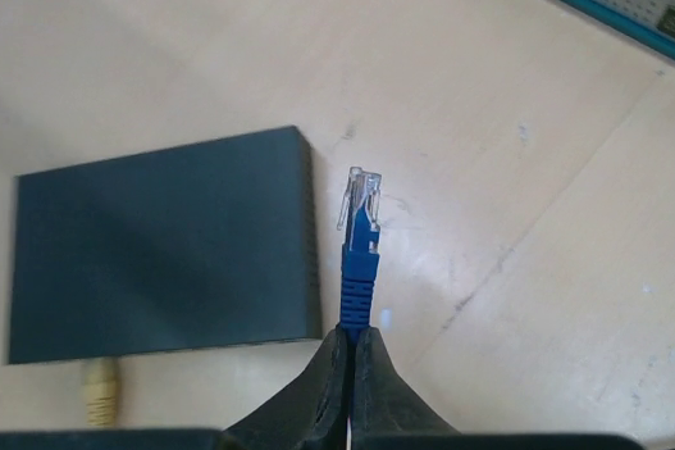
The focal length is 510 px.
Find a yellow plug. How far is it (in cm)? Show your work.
Pixel: (103, 381)
Edge pixels: (82, 392), (118, 392)
Size in the image = 118 - 82 = 36 px
True size: about 1.7 cm
Distance from the camera = focal length * true size / size in the image = 510 * 1.7 / 36 = 24.1 cm
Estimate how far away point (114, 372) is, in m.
0.256
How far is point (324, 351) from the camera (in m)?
0.121
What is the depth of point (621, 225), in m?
0.219
